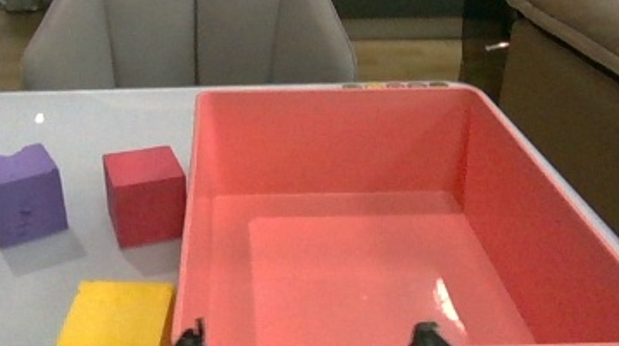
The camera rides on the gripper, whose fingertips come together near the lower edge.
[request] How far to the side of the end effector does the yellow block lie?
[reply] 69mm left.
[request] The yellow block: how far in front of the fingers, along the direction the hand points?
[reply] 220mm.
